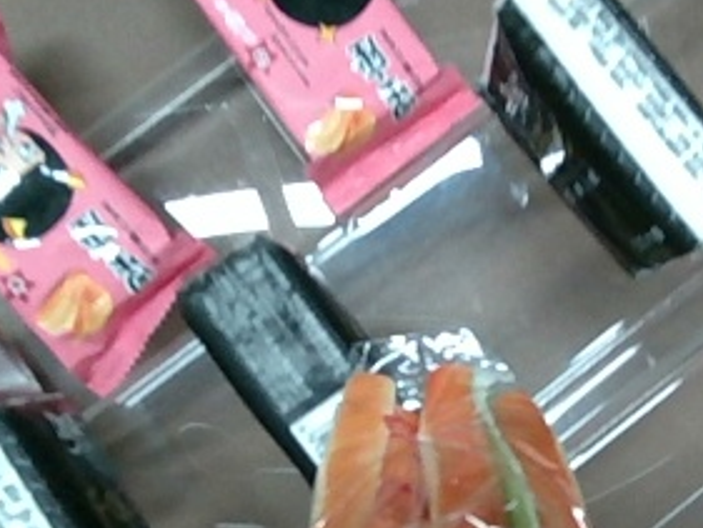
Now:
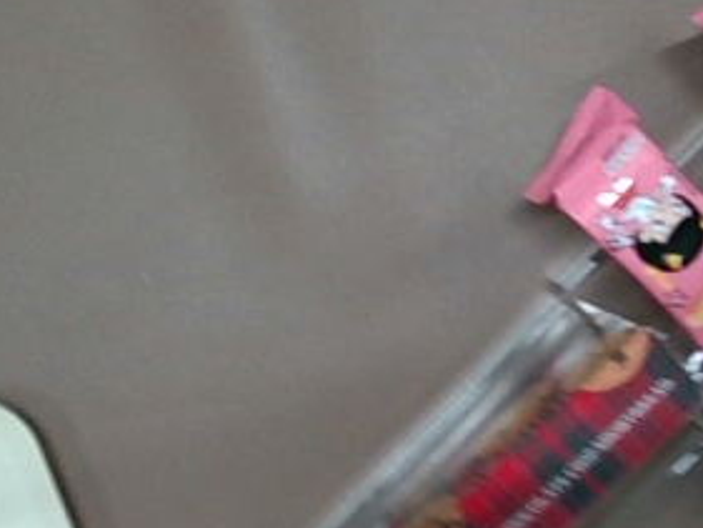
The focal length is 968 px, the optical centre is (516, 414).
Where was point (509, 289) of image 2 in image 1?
out of view
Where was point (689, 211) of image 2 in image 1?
[42, 156]
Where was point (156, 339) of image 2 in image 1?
out of view
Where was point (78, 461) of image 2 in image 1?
out of view
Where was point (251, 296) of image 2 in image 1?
out of view
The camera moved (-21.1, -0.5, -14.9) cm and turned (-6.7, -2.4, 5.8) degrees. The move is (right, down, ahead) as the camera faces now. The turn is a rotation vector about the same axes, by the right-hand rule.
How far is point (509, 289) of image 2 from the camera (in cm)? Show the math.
Same point in image 1: out of view, so can't triangulate
Estimated depth ≈ 48.8 cm
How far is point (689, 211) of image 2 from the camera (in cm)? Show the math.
Same point in image 1: (42, 156)
Lens distortion: small
Corrected for the turn = (42, 156) rotated by (6.7, 2.4, -5.8) degrees = (46, 86)
Parallax in x = 46 − 689 = -643 px
Pixels from centre = 46 − 516 = -470 px
Depth = (focal length × move right − pixels from centre × move ahead) / parallax = (968 × (-21.1) − (-470) × (-14.9)) / (-643) = (-20424.8 − 7003) / (-643) = -27427.8 / (-643) = 42.7 cm
